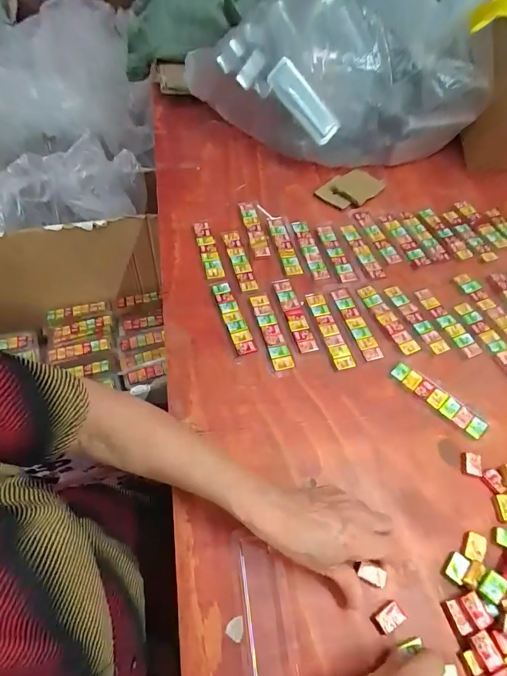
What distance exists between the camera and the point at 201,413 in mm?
422

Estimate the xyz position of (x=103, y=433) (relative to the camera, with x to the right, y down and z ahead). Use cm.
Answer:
(-13.2, 8.4, 31.7)

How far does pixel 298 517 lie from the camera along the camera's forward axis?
0.314m

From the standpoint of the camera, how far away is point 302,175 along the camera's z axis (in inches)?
27.93

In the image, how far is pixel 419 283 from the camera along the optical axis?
561mm

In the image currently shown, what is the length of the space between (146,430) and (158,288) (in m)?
0.559

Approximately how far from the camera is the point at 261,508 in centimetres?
31.6

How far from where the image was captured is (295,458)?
0.405 meters

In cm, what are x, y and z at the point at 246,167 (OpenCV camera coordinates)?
(-1.4, -33.2, 74.6)

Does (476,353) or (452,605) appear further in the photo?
(476,353)

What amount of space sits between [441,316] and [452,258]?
0.421 ft

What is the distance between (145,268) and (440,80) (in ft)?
2.001

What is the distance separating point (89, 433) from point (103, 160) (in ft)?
3.064

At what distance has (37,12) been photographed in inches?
58.70

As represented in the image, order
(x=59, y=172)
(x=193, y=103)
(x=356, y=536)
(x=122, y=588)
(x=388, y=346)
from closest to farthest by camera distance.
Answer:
(x=356, y=536) → (x=122, y=588) → (x=388, y=346) → (x=193, y=103) → (x=59, y=172)

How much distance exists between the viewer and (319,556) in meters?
0.302

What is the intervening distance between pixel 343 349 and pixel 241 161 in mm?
468

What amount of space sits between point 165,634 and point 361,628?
216 mm

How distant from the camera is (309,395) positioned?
447 mm

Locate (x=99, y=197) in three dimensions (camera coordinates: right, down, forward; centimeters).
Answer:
(-36.0, -32.3, 86.7)

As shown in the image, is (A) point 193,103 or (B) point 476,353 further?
(A) point 193,103

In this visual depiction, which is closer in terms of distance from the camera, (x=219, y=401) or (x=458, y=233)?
(x=219, y=401)

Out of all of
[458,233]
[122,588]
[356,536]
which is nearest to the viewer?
[356,536]
